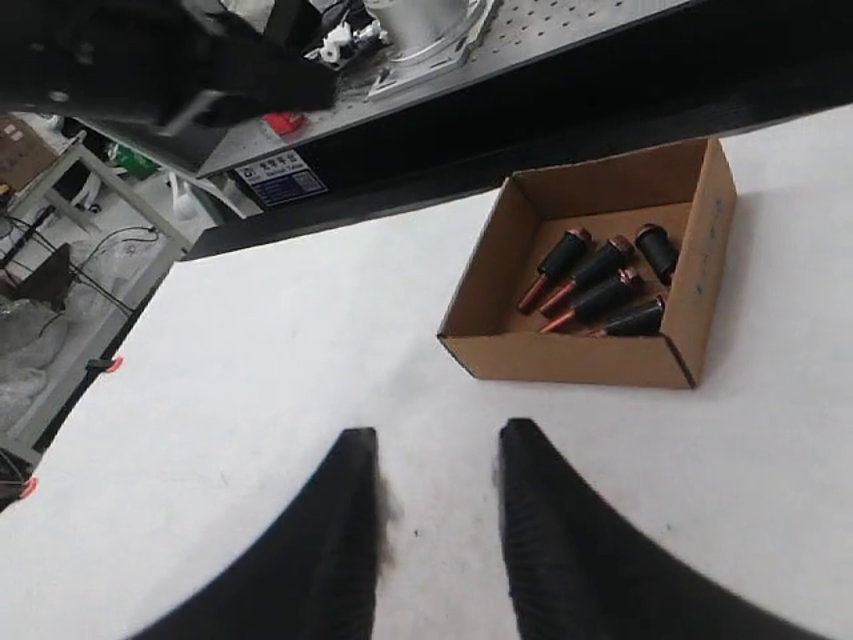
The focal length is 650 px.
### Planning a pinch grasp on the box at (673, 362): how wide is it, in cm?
15.9 cm.

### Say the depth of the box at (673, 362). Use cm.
33.3 cm.

